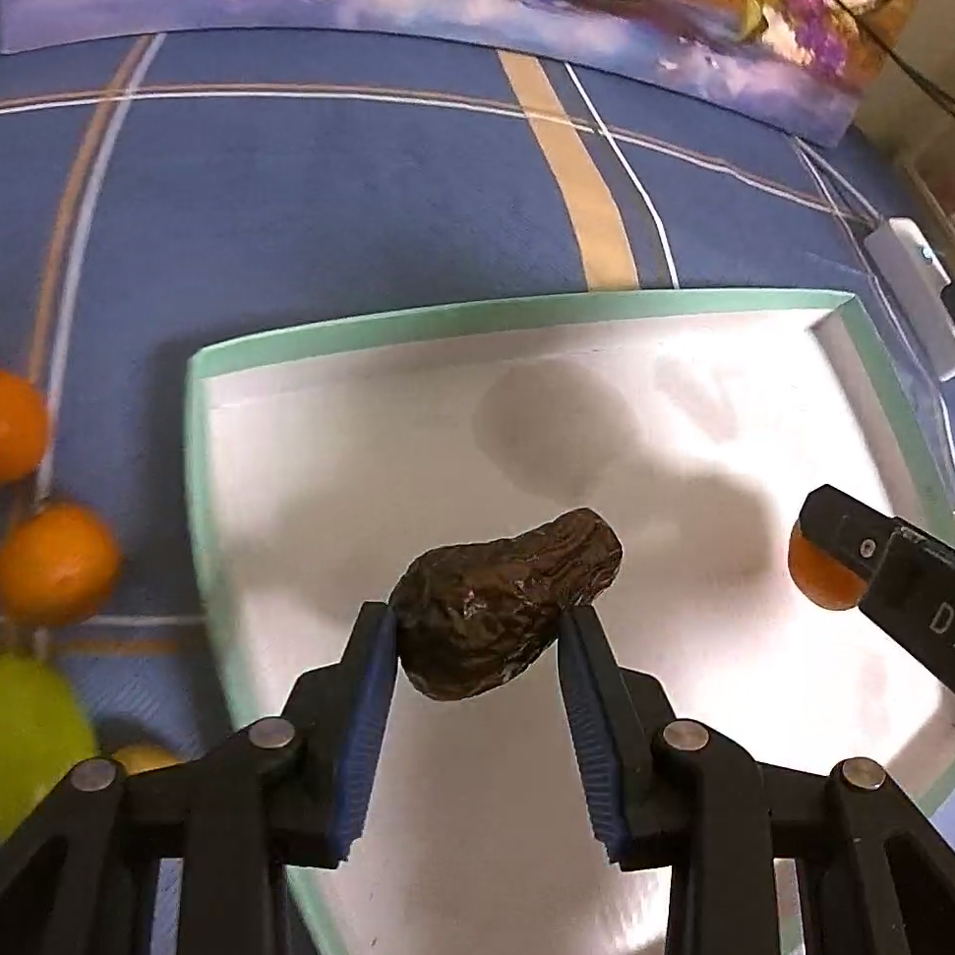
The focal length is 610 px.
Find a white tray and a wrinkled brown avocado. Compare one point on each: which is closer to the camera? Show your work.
White tray: at (363, 359), depth: about 17.8 cm
Wrinkled brown avocado: at (501, 605), depth: about 12.0 cm
Depths: 12.0 < 17.8
Closer to the camera: wrinkled brown avocado
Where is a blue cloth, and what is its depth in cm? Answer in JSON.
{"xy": [314, 192], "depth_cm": 21.1}
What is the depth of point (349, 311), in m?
0.196
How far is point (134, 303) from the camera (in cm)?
17.5
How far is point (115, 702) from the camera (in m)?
0.135
